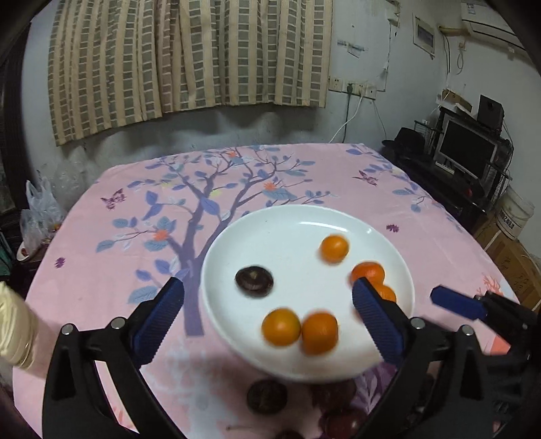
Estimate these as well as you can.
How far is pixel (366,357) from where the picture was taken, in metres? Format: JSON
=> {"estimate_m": 0.15}
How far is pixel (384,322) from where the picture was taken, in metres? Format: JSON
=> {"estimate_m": 0.07}
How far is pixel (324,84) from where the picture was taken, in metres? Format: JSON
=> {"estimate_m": 0.78}
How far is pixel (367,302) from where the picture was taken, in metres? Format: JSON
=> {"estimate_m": 0.09}
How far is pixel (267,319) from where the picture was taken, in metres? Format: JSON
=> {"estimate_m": 0.17}
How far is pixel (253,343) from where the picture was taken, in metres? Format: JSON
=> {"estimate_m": 0.17}
